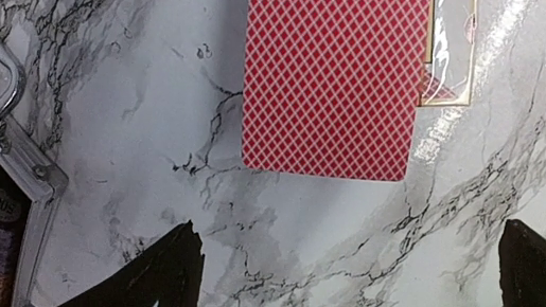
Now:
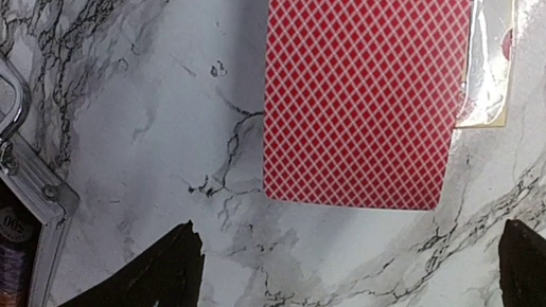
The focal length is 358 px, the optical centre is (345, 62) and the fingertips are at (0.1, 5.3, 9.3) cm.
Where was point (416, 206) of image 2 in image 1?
[384, 177]
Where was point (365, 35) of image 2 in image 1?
[335, 14]
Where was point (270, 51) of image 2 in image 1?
[251, 27]
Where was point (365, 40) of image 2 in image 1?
[335, 19]
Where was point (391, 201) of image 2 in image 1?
[360, 171]
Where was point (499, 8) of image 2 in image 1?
out of view
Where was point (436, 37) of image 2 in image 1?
[399, 17]
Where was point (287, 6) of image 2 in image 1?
out of view
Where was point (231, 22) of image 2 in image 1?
[217, 8]
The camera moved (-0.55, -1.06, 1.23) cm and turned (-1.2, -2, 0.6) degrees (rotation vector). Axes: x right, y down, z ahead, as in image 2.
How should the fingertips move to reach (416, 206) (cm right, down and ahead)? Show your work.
Same point in image 1: (384, 177)
Lens distortion: too large to triangulate
Depth by eye ≈ 12.0 cm
Right of the camera ≈ 2.5 cm
Down from the camera ≈ 5.2 cm
Offset = (right, down, depth) - fingertips = (2.5, 5.2, 12.0) - (0.1, 5.3, 9.3) = (2.4, -0.1, 2.7) cm
Between the fingers? no
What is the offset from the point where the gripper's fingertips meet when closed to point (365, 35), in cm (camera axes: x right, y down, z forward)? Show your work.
Same point in image 1: (335, 14)
Lens distortion: small
Without the rotation = (335, 14) rotated by (1.2, 2, -0.6) degrees = (347, 6)
Shift in y = 6 - 35 = -29 px
Pixels from centre = 6 - 62 = -56 px
Depth = (focal length * move down - pixels from centre * move ahead) / shift = (358 * (-1.06) - (-56) * 1.23) / (-29) = (-379.48 - (-68.88)) / (-29) = -310.6 / (-29) = 10.7 cm
Right of the camera = (x - centre x) * depth / focal length = (365 - 345) * 10.7 / 358 = 0.6 cm
Down from the camera = (y - centre y) * depth / focal length = (35 - 62) * 10.7 / 358 = -0.8 cm
Offset = (right, down, depth) - fingertips = (0.6, -0.8, 10.7) - (0.1, 5.3, 9.3) = (0.5, -6.1, 1.4) cm
Between the fingers? no
